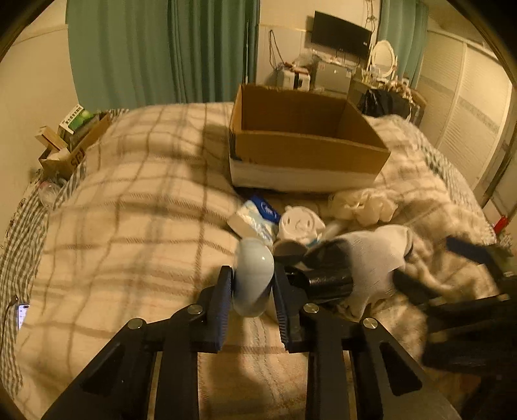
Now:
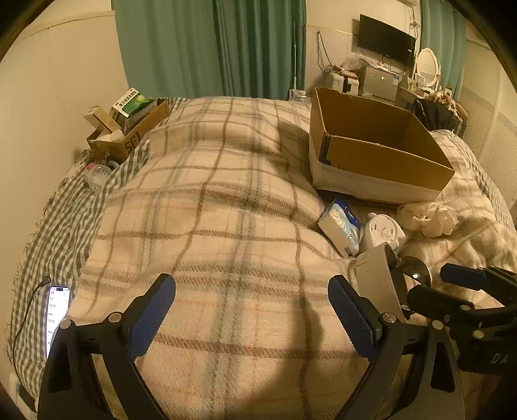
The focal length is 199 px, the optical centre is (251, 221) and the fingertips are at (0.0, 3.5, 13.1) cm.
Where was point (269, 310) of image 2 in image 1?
[161, 306]
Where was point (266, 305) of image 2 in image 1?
[161, 302]
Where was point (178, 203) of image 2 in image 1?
[99, 215]
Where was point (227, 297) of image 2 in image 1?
[129, 295]
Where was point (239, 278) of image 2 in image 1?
[139, 278]
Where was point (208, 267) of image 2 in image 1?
[117, 270]
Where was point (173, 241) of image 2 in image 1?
[97, 250]
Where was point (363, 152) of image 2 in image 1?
[278, 144]
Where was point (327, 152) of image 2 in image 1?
[235, 149]
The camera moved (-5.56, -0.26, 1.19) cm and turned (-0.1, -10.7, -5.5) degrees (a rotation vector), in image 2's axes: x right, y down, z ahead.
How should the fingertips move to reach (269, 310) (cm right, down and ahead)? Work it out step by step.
In image 1: (161, 306)
Lens distortion: too large to triangulate
Estimated depth ≈ 11.5 cm
Right of the camera ≈ 1.1 cm
Down from the camera ≈ 5.6 cm
Offset = (right, down, depth) − fingertips = (1.1, 5.6, 11.5) − (0.0, 3.5, 13.1) = (1.1, 2.1, -1.6) cm
Is that point where the fingertips would close? maybe
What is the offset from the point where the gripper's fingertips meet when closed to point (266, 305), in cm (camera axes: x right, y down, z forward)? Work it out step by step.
In image 1: (161, 302)
Lens distortion: too large to triangulate
Estimated depth ≈ 11.8 cm
Right of the camera ≈ 1.0 cm
Down from the camera ≈ 5.4 cm
Offset = (right, down, depth) − fingertips = (1.0, 5.4, 11.8) − (0.0, 3.5, 13.1) = (1.0, 1.9, -1.3) cm
Is that point where the fingertips would close? maybe
